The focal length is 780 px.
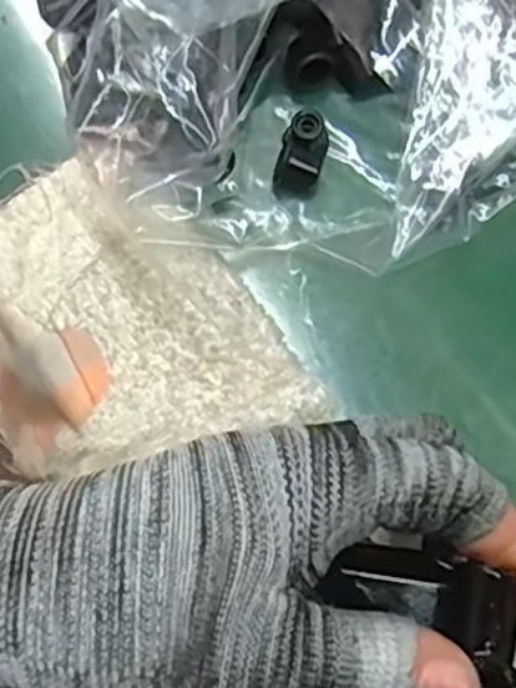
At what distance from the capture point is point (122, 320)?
0.998ft

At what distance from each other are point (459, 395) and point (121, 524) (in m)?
0.17

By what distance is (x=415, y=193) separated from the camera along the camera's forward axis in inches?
11.66

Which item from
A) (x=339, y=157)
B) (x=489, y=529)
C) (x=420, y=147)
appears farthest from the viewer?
(x=339, y=157)

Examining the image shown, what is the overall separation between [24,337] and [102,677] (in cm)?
16.4

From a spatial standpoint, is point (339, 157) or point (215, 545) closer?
point (215, 545)

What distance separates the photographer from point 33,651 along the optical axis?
172 mm

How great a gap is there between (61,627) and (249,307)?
15.9cm

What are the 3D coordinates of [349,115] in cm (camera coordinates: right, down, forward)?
(4.0, -9.9, 34.1)

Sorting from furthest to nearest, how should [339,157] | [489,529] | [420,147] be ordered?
1. [339,157]
2. [420,147]
3. [489,529]

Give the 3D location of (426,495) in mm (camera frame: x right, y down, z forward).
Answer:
(42, 38, 193)

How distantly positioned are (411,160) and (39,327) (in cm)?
15.6

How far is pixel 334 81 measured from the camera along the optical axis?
0.33 m

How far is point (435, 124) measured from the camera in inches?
11.53

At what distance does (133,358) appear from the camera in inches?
11.87

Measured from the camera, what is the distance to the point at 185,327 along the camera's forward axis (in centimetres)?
30.5

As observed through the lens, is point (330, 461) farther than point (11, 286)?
No

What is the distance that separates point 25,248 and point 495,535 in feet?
0.68

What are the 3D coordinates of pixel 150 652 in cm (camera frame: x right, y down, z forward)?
(-2.4, 6.8, 17.0)

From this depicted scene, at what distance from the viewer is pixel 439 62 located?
0.29m

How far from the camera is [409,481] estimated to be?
0.19 metres

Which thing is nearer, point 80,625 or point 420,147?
point 80,625

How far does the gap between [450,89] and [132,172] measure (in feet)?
0.40
